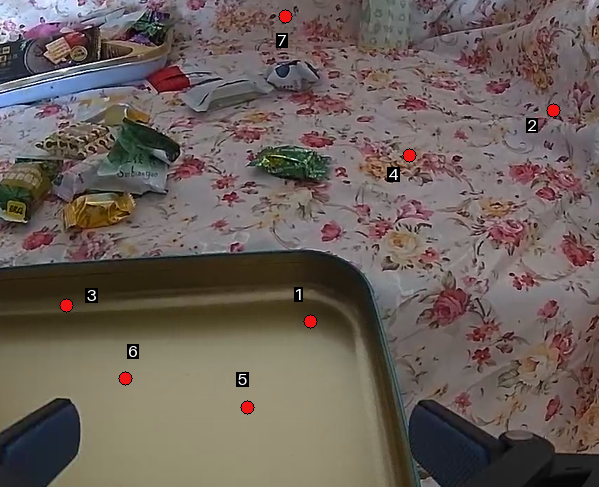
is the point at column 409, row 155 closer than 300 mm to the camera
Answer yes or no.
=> no
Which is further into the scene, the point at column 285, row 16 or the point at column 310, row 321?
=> The more distant is the point at column 285, row 16.
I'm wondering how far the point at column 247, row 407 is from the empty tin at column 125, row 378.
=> Roughly 69 mm.
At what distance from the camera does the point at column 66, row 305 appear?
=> 296 mm, roughly.
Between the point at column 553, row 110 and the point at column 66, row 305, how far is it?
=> Roughly 426 mm.
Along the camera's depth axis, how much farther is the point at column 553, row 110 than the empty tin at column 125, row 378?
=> Depth difference is 159 mm.
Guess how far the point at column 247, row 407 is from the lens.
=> Somewhere near 249 mm.
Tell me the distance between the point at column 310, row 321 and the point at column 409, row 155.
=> approx 178 mm
